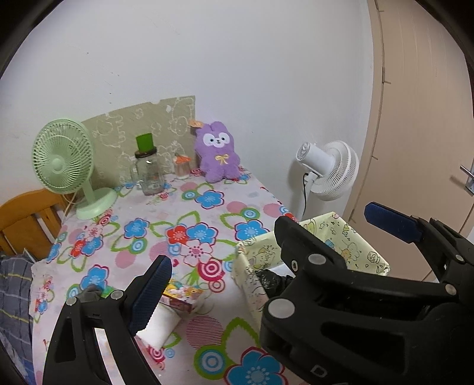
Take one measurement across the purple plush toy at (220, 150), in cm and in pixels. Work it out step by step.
True size ≈ 11.6 cm
Opposite edges: (200, 157), (233, 147)
Apparent size = √((233 - 200)² + (157 - 147)²) = 34 px
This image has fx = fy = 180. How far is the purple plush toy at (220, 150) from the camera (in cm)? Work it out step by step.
Depth = focal length × true size / apparent size = 180 × 11.6 / 34 = 61.4 cm
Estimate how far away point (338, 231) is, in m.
0.29
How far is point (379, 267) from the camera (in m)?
0.21
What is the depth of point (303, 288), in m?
0.06
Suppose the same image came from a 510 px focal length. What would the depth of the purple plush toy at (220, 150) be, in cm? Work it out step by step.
Depth = focal length × true size / apparent size = 510 × 11.6 / 34 = 174.0 cm
